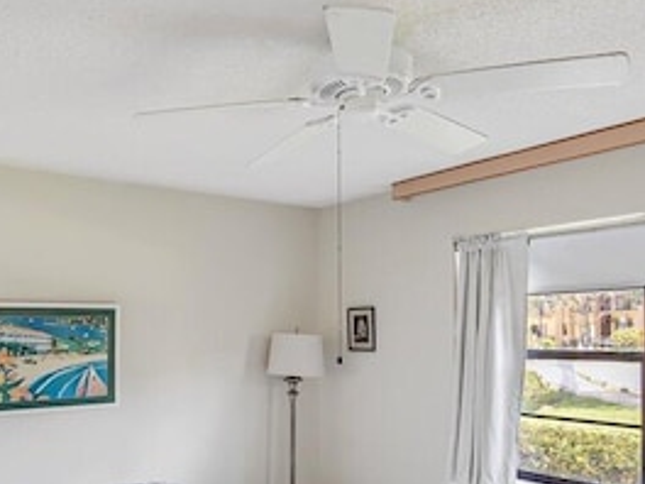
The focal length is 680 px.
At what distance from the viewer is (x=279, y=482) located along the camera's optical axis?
402 cm

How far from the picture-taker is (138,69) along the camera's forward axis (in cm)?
213

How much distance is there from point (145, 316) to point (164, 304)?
0.14 metres

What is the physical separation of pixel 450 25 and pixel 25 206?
7.16 ft

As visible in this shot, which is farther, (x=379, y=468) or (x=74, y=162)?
(x=379, y=468)

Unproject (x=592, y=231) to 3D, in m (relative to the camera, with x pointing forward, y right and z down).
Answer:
(3.25, 1.16, -0.02)

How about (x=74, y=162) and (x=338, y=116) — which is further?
(x=74, y=162)

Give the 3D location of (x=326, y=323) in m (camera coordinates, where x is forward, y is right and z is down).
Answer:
(4.32, 0.00, 0.53)

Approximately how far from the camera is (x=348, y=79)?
1893 mm

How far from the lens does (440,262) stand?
3.72m

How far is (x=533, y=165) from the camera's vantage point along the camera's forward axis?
3.25 metres

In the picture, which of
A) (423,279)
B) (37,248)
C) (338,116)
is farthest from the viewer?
(423,279)

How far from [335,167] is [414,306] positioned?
2.98 ft

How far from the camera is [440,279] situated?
12.2 ft

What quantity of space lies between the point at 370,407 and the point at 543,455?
38.9 inches

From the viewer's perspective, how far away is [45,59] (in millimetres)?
2025

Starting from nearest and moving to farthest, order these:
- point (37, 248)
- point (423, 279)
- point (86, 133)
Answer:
point (86, 133) < point (37, 248) < point (423, 279)

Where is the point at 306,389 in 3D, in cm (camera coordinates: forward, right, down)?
(425, -11, 95)

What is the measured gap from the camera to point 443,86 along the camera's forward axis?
1.89m

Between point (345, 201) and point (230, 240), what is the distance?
0.76 metres

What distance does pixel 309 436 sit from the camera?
13.8 ft

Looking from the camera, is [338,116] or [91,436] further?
[91,436]

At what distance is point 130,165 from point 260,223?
1.12 metres
